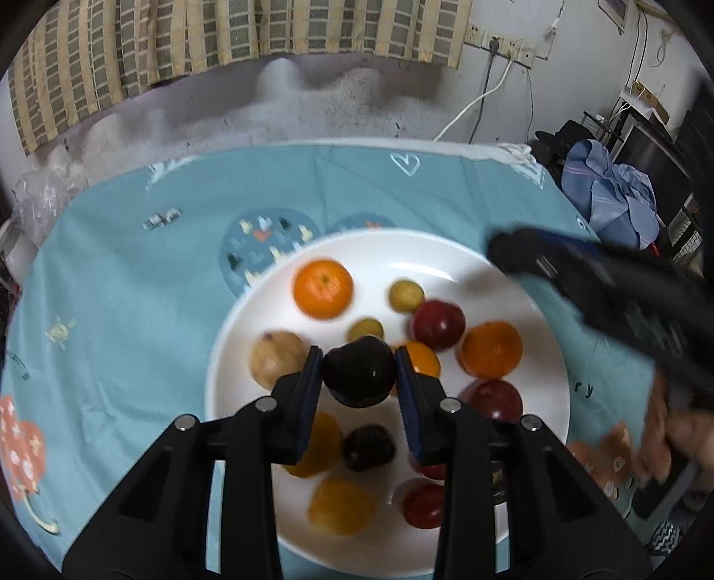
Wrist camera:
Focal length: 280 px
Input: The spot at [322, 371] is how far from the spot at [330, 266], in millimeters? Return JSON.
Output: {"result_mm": 92}
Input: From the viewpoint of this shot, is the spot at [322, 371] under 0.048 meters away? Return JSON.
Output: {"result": false}
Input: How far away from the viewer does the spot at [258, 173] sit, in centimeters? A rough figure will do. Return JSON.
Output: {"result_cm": 30}
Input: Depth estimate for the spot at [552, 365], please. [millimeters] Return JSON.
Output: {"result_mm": 171}
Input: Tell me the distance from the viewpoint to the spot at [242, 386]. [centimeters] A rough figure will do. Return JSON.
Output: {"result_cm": 16}
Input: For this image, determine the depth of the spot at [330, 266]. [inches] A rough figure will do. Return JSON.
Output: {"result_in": 8}
